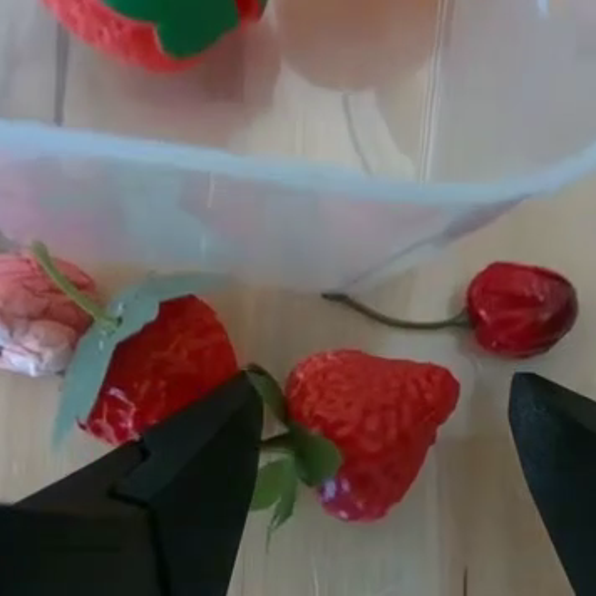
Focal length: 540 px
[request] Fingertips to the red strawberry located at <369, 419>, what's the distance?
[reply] Around 12 millimeters.
